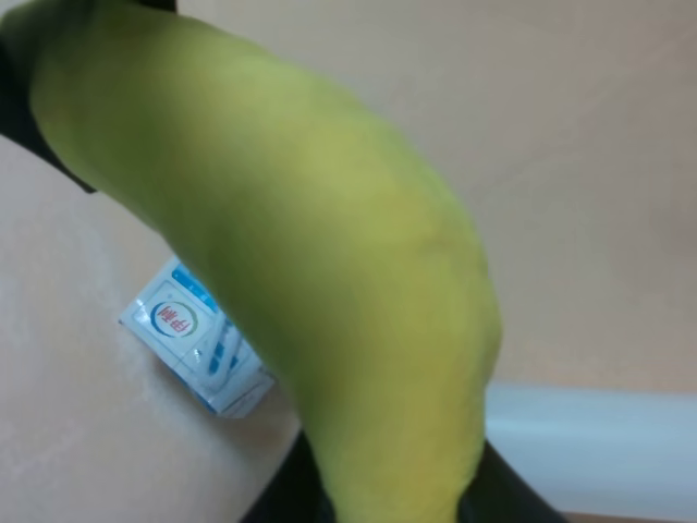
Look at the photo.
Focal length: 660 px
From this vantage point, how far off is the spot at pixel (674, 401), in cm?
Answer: Roughly 24.2 centimetres.
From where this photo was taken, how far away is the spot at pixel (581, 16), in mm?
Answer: Somewhere near 341 millimetres.
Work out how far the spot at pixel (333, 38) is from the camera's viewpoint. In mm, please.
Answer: Maybe 350 millimetres.
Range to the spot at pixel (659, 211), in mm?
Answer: About 308 millimetres from the camera.
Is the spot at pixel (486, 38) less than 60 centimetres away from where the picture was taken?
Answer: Yep
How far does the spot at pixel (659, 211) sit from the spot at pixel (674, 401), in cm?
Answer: 10.2 centimetres or so.
